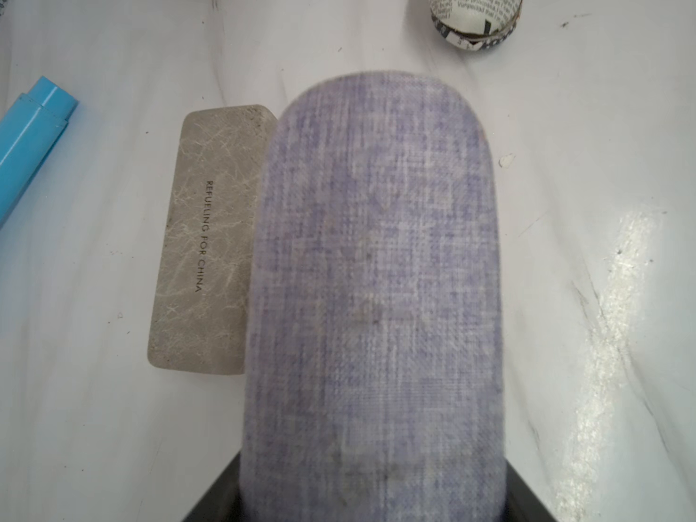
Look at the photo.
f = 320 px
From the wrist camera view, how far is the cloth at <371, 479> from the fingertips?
~1.3 inches

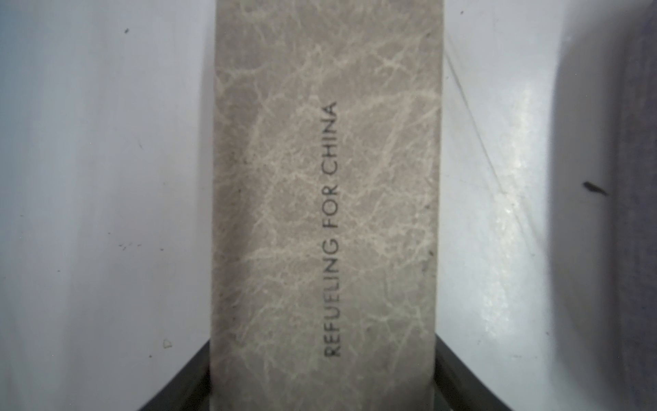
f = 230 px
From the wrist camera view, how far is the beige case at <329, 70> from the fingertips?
~3.5 inches

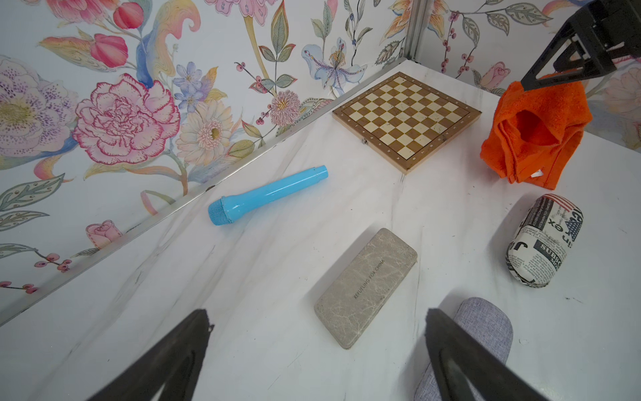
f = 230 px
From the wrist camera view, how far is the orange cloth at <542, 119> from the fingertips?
~17.2 inches

